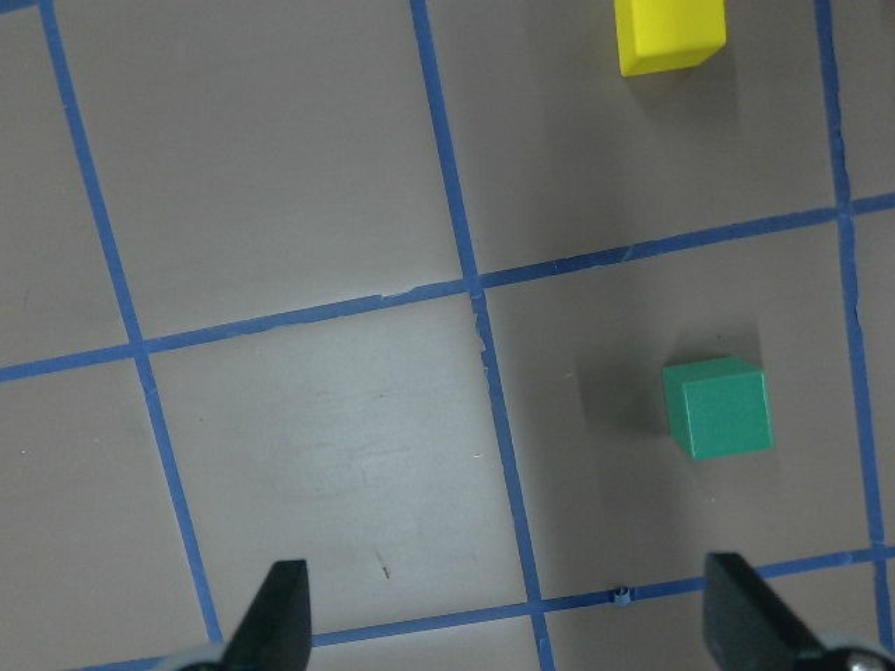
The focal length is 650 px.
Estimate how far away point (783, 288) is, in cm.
42.3
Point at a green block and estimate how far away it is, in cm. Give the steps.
Position in the image: (716, 397)
Endpoints: (669, 415), (767, 400)
Span in the image = √((767 - 669)² + (415 - 400)²) = 99 px
Physical span ≈ 5.9 cm
Distance = focal length × physical span / span in the image = 650 × 5.9 / 99 = 38.7 cm
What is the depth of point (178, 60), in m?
0.420
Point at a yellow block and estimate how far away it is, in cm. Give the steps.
Position in the image: (663, 34)
Endpoints: (618, 38), (725, 38)
Span in the image = 725 - 618 = 107 px
Physical span ≈ 5.9 cm
Distance = focal length × physical span / span in the image = 650 × 5.9 / 107 = 35.8 cm
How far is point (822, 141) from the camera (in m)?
0.407
